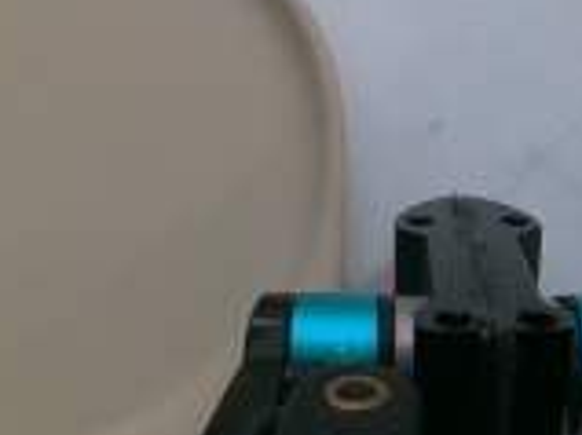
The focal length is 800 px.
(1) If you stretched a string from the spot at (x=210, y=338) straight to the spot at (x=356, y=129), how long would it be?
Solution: Best guess: 4.6cm.
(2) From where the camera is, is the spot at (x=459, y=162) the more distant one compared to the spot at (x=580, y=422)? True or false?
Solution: True
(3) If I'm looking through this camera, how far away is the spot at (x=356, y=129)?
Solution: That's 13.0cm.
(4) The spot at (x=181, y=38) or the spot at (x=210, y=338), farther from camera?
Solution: The spot at (x=181, y=38) is further.
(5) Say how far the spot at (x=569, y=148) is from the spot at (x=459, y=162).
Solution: The distance is about 1.7cm.
